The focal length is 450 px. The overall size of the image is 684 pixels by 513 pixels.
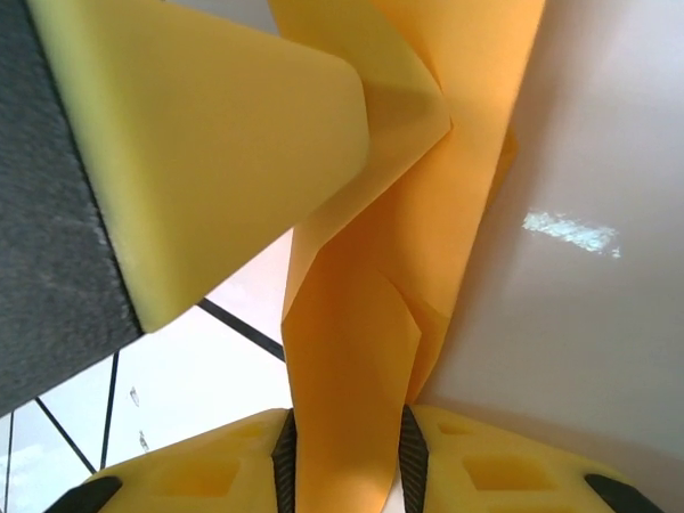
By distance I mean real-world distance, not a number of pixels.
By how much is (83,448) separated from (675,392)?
0.716 ft

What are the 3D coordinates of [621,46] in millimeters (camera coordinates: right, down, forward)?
(44, -33, 71)

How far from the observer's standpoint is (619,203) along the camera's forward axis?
0.236 feet

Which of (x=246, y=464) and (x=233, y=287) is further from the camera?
(x=233, y=287)

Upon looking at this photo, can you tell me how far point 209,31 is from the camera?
0.154ft

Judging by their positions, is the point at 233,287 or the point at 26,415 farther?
the point at 26,415

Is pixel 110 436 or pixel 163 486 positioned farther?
pixel 110 436

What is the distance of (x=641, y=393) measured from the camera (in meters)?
0.071

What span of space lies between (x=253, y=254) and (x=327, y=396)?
0.052m

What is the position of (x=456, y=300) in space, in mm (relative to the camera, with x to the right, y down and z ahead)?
(23, 9, 89)

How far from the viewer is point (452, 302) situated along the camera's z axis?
0.085 m

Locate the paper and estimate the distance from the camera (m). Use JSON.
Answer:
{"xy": [364, 330], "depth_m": 0.092}

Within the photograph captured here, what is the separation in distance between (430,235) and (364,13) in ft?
0.131

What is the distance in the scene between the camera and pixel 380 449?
96 millimetres

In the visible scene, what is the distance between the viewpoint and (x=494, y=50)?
0.070 metres

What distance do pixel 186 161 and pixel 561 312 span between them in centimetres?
6.5

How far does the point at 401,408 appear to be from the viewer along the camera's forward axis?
91 mm

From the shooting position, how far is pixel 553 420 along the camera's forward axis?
0.079m
